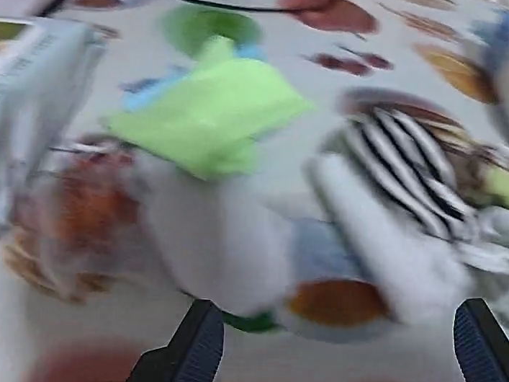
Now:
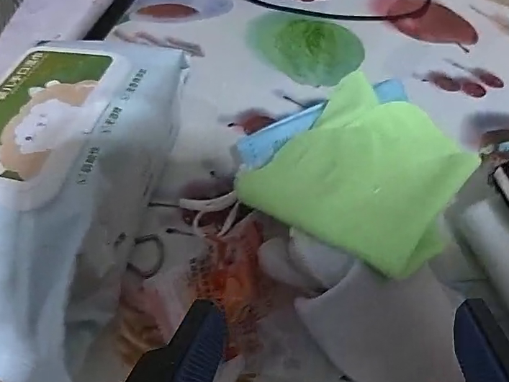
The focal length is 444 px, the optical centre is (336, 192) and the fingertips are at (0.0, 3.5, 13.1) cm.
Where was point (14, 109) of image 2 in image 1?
out of view
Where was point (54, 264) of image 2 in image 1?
out of view
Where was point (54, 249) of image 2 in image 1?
out of view
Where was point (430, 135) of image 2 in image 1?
[271, 84]
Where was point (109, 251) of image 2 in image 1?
[3, 171]
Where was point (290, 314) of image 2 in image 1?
[140, 230]
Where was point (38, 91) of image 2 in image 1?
out of view
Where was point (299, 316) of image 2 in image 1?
[147, 232]
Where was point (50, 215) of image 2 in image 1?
out of view
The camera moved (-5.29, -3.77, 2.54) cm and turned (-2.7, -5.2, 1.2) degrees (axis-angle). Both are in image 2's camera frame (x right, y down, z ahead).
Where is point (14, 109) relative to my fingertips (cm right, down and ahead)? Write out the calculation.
Same point in image 1: out of view, so can't triangulate
Estimated depth ~ 13.7 cm
Right of the camera ~ -12.5 cm
Down from the camera ~ -3.2 cm
Offset = (right, down, depth) - fingertips = (-12.5, -3.2, 13.7) - (0.0, 3.5, 13.1) = (-12.5, -6.7, 0.6) cm
Would closing now pinch that exact spot? no
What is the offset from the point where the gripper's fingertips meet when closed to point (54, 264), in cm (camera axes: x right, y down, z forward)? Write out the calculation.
Same point in image 1: out of view, so can't triangulate
Estimated depth ~ 11.7 cm
Right of the camera ~ -8.8 cm
Down from the camera ~ 2.2 cm
Offset = (right, down, depth) - fingertips = (-8.8, 2.2, 11.7) - (0.0, 3.5, 13.1) = (-8.8, -1.3, -1.4) cm
Would closing now pinch that exact spot? no
